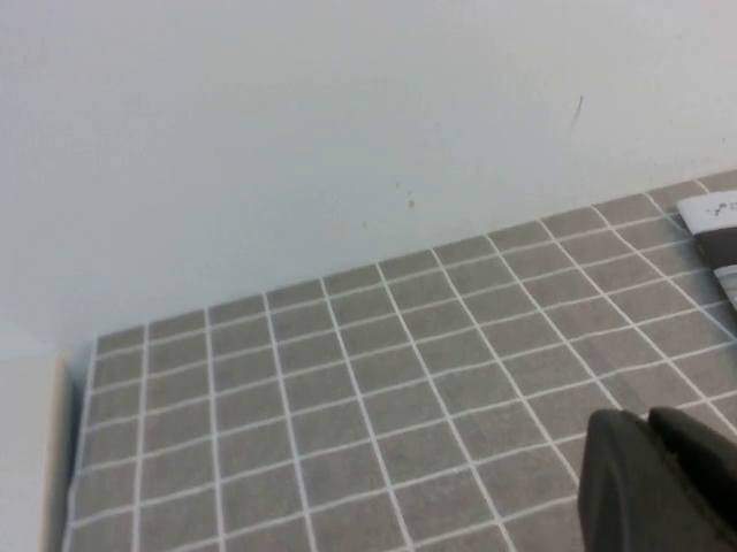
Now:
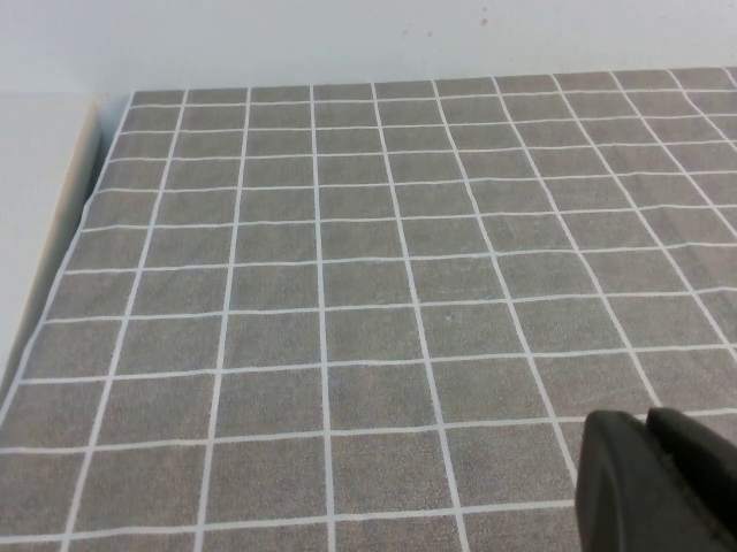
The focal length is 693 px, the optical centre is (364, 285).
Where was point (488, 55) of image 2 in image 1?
[423, 230]
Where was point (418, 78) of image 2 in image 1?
[363, 264]
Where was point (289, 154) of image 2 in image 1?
[255, 380]
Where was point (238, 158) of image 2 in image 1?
[207, 395]
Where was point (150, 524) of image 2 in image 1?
out of view
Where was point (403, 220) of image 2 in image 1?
[376, 436]
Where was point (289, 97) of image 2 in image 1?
[245, 311]
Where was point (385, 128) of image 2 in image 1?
[341, 328]
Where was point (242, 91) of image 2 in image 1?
[200, 313]
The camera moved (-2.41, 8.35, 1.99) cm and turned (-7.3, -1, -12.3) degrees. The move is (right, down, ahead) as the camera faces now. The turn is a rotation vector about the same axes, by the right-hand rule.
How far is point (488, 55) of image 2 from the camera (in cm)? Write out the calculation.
In image 1: (423, 230)
Lens distortion: small
Without the rotation = (423, 230) rotated by (7.3, 1, 12.3) degrees = (456, 156)
Shift in y = 156 - 55 = 101 px
Pixels from centre = 156 - 285 = -129 px
Depth = (focal length × move down - pixels from centre × move ahead) / shift = (693 × 8.35 - (-129) × 1.99) / 101 = (5786.55 - (-256.71)) / 101 = 6043.26 / 101 = 59.8 cm
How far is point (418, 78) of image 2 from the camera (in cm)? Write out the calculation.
In image 1: (363, 264)
Lens distortion: small
Without the rotation = (363, 264) rotated by (7.3, 1, 12.3) degrees = (389, 177)
Shift in y = 177 - 78 = 99 px
Pixels from centre = 177 - 285 = -108 px
Depth = (focal length × move down - pixels from centre × move ahead) / shift = (693 × 8.35 - (-108) × 1.99) / 99 = (5786.55 - (-214.92)) / 99 = 6001.47 / 99 = 60.6 cm
